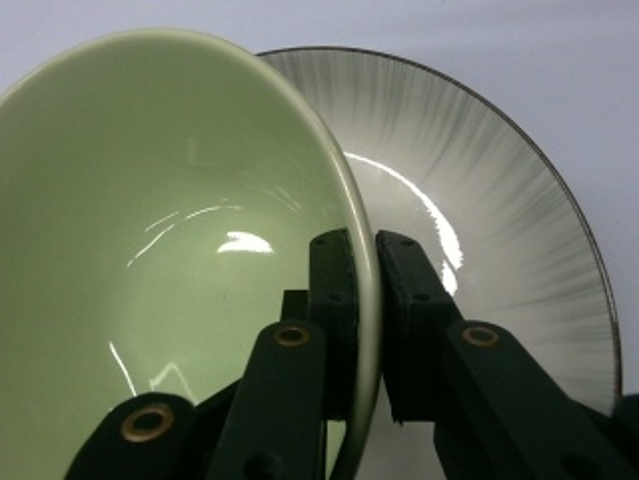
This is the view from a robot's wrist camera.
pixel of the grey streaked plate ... x=490, y=201
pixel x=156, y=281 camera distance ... 16.1cm
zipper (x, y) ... no zipper in view
